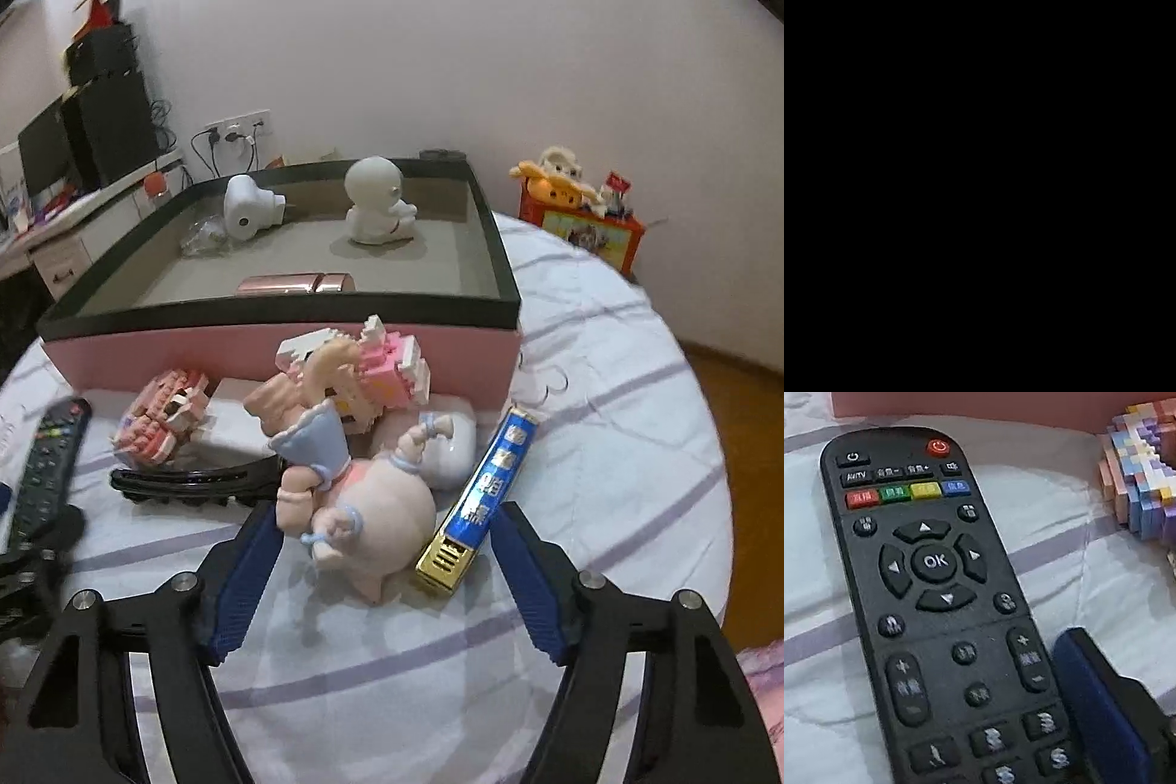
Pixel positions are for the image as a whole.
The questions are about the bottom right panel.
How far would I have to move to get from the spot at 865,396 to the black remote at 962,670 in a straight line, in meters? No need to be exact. roughly 0.10m
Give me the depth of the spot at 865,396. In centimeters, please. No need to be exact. roughly 14cm
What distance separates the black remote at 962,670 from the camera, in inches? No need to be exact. roughly 4in
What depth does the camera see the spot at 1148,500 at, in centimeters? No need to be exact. roughly 13cm
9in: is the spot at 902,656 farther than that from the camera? no
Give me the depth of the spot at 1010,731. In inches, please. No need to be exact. roughly 4in
